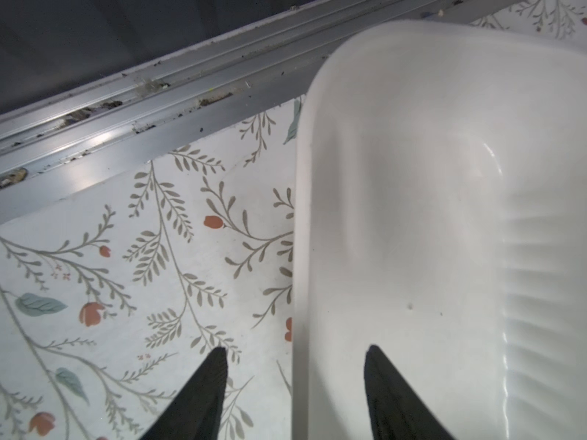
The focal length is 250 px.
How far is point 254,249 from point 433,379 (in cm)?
13.8

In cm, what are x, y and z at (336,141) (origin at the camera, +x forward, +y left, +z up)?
(15.9, -2.7, 4.7)

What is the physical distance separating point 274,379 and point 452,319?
0.12 m

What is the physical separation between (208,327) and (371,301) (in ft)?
0.33

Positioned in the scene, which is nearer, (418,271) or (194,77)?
(418,271)

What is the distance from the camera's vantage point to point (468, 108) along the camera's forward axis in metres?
0.15

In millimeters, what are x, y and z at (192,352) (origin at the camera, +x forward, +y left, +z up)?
(143, 58, -72)

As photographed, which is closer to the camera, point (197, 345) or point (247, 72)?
point (197, 345)

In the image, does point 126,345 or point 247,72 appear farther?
point 247,72

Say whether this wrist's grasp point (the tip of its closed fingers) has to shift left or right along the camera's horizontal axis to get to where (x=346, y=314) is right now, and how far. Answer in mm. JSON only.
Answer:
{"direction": "right", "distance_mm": 33}

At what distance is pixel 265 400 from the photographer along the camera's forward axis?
14.6 centimetres

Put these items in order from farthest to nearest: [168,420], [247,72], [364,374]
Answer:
[247,72], [364,374], [168,420]

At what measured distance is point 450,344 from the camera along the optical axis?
16.2cm

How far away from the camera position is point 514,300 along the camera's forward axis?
0.17m

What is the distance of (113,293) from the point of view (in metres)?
0.14

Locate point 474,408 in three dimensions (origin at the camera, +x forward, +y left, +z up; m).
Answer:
(0.162, -0.119, -0.116)

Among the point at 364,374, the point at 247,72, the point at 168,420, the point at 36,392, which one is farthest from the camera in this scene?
the point at 247,72

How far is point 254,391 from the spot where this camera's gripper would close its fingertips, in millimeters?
71

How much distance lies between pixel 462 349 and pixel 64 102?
12.56 inches

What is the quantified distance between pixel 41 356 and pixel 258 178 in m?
0.15

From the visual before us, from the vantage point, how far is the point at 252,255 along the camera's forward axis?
0.15m

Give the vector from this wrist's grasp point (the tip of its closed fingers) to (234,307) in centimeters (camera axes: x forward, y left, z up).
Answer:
(5.2, 3.5, 0.1)

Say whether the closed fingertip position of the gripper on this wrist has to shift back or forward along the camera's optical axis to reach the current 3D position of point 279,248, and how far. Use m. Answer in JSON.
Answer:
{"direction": "forward", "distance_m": 0.057}

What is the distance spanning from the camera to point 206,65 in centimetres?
18.6

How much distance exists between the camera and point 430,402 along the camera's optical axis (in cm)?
15.8

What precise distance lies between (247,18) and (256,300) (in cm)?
19.6

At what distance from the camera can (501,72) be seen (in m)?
0.12
